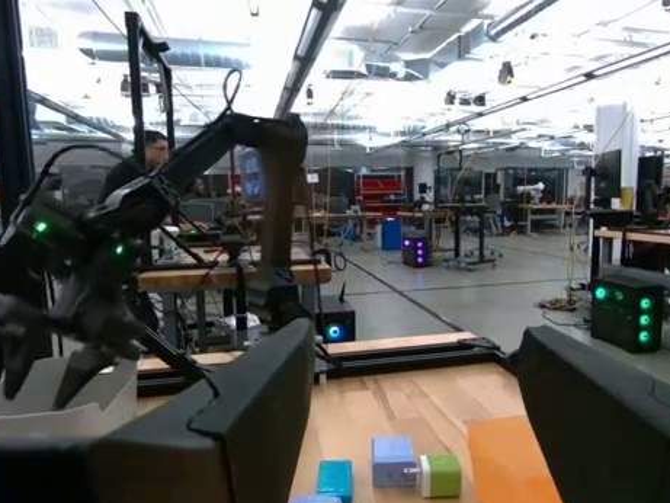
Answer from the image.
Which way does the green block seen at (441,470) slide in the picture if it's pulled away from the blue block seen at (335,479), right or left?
right
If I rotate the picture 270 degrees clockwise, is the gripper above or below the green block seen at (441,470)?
below
